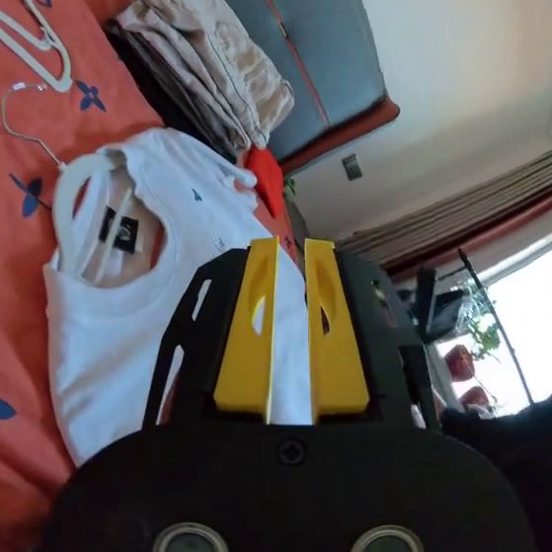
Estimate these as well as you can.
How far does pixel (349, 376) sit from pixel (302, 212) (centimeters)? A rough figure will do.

201 centimeters

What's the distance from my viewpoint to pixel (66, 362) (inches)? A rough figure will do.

7 inches

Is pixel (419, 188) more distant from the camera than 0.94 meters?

yep

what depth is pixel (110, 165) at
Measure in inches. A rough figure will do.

11 inches

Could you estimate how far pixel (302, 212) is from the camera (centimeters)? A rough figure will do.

201 centimeters

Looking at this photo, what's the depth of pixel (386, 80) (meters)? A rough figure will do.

1.23 meters

